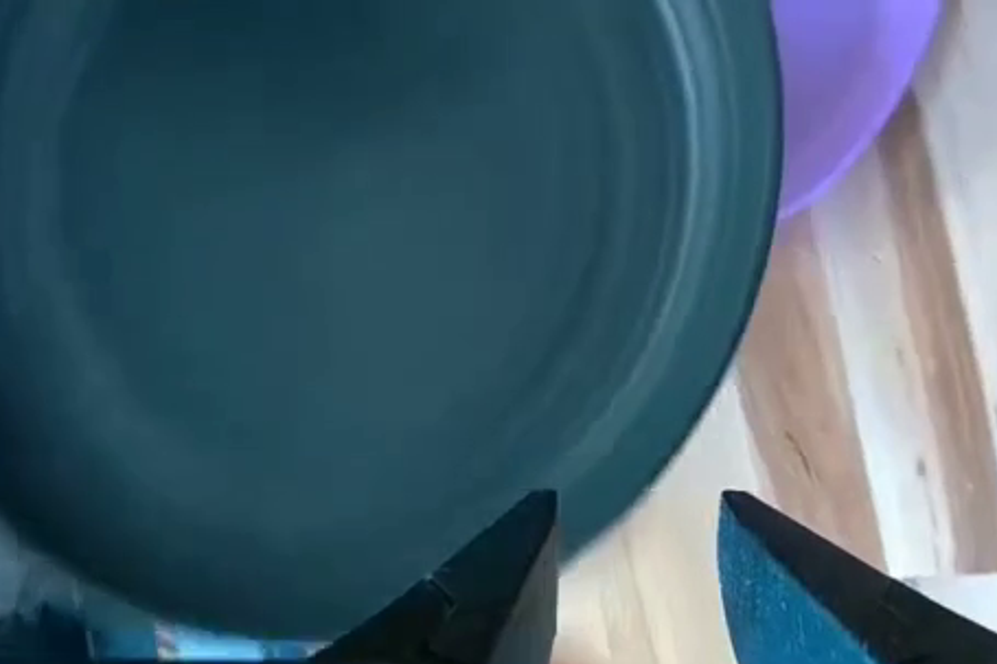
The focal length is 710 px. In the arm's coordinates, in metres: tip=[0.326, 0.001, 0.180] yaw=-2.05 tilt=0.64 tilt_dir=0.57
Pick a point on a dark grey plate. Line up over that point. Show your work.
Dark grey plate: at (323, 250)
Where the gripper would land: (881, 428)
Gap right in the picture ≈ -0.098 m
Gap up in the picture ≈ 0.053 m
Picture right, in the arm's axes = (cos(yaw), sin(yaw)) = (cos(-2.05), sin(-2.05)) = (-0.461, -0.887)
Picture up, in the arm's axes = (-sin(yaw), cos(yaw)) = (0.887, -0.461)
Move = gap right × picture right + gap up × picture up = -0.098 × (-0.461, -0.887) + 0.053 × (0.887, -0.461) = (0.092, 0.062) m
Target = tip + move = (0.326, 0.001) + (0.092, 0.062) = (0.418, 0.063) m
Length of the move = √(0.092² + 0.062²) = 0.111 m
Lined up to begin with (within 0.02 m)? 0.111 ≥ 0.02, so no
